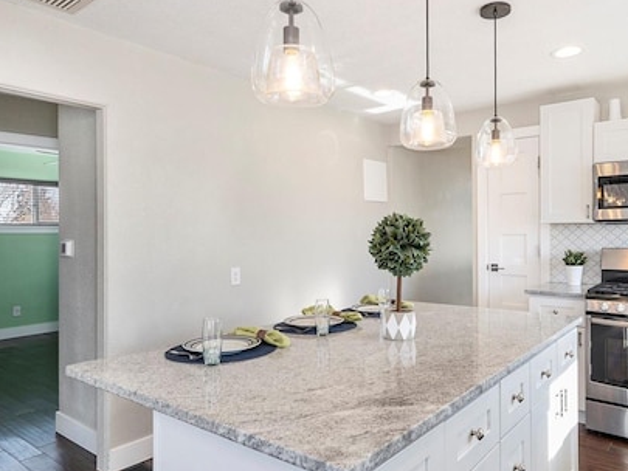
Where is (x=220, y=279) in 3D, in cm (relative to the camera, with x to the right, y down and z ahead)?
(-63, 31, 337)

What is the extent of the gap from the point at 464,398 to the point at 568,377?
1270 mm

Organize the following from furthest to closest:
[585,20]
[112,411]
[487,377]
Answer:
[112,411]
[585,20]
[487,377]

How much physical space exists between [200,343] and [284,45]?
1071 millimetres

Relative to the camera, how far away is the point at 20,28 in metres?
2.54

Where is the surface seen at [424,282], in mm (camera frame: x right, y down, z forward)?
(1369, 583, 5718)

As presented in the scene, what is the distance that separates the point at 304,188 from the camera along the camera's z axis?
3964 millimetres

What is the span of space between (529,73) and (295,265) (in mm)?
2287

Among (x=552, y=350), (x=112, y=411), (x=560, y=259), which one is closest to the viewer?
(x=552, y=350)

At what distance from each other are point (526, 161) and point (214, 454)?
347 cm

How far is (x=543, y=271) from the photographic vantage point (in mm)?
3765

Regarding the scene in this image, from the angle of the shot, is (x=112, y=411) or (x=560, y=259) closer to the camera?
(x=112, y=411)

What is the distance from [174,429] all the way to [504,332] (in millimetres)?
1323

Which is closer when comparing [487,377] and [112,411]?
[487,377]

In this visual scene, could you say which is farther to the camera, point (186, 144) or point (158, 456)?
point (186, 144)

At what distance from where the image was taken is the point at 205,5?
2432mm

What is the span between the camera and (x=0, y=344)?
6.06 m

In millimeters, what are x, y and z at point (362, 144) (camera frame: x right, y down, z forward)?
(475, -869, 4518)

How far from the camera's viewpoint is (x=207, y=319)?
1.63 metres

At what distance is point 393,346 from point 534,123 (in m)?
2.94

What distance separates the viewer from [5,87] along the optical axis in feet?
8.27

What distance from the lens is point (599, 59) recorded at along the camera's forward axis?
292cm

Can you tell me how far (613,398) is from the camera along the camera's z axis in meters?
2.92
